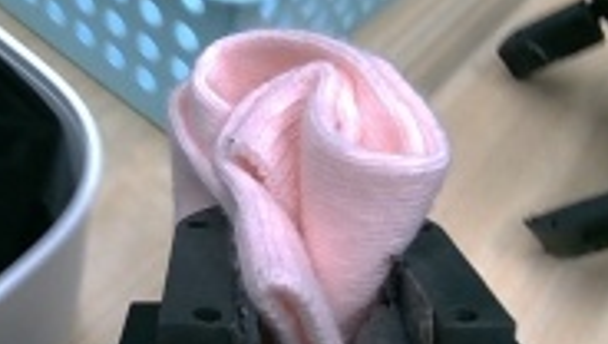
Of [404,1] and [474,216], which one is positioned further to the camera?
[404,1]

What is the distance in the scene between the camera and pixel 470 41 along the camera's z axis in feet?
1.155

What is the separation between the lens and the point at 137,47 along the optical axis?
245 millimetres

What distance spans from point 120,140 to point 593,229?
0.176 metres

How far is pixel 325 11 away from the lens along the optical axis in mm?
271

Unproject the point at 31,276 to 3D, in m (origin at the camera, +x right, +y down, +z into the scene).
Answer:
(-0.056, 0.021, 0.142)

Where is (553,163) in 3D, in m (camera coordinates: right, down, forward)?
(0.105, -0.003, 0.315)

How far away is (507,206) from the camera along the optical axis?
11.54 inches

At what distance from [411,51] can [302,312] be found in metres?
0.264

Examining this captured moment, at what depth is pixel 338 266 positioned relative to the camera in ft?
0.307

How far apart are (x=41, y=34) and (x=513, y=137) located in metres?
0.201

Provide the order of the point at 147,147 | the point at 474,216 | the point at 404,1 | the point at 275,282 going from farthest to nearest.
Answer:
the point at 404,1, the point at 474,216, the point at 147,147, the point at 275,282

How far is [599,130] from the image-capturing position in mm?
336

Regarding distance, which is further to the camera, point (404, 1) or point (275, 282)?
point (404, 1)

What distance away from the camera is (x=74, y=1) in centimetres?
25.2

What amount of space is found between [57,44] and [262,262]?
21.8cm

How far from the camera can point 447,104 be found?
1.053 feet

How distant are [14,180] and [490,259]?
0.180 metres

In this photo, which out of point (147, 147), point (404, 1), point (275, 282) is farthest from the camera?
point (404, 1)

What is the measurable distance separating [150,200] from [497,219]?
13.5cm

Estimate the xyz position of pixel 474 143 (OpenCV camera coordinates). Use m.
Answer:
(0.070, -0.011, 0.310)

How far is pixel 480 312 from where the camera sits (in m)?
0.079
